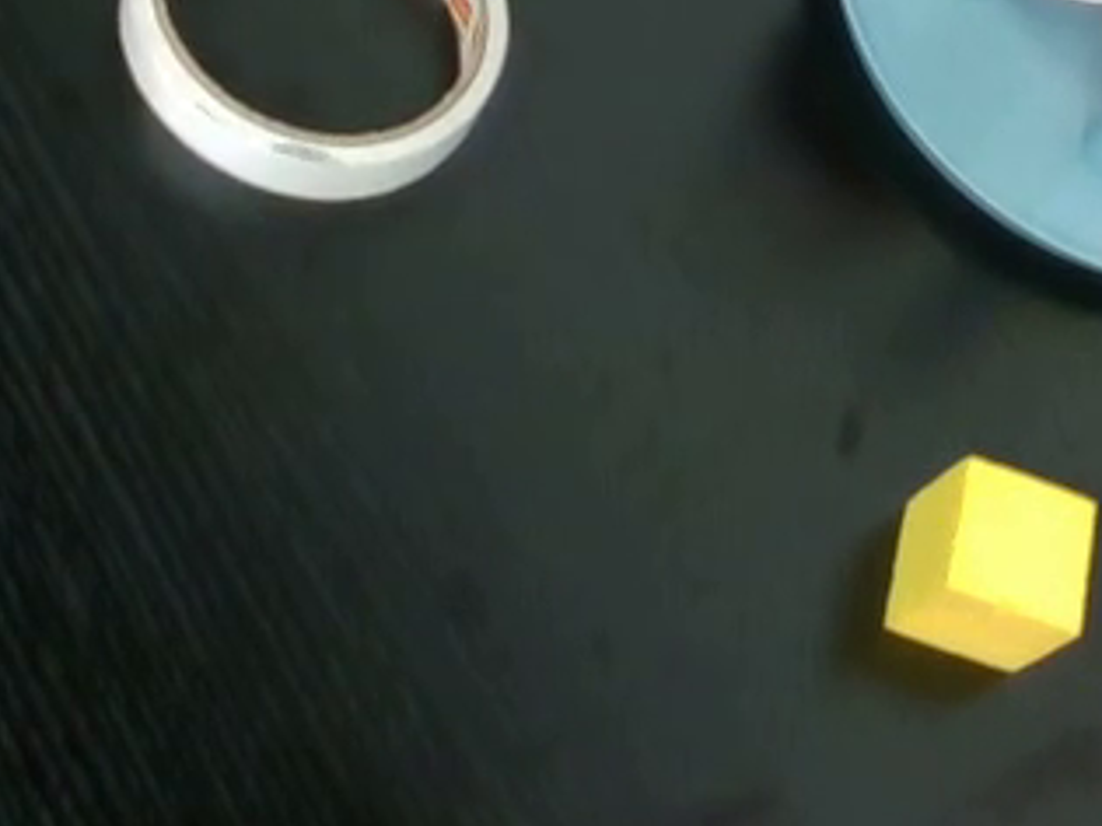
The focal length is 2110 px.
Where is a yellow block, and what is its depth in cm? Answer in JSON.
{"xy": [995, 540], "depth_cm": 47.5}
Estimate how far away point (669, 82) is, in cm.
53.3
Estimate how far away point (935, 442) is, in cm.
51.9
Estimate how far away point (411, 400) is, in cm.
47.7
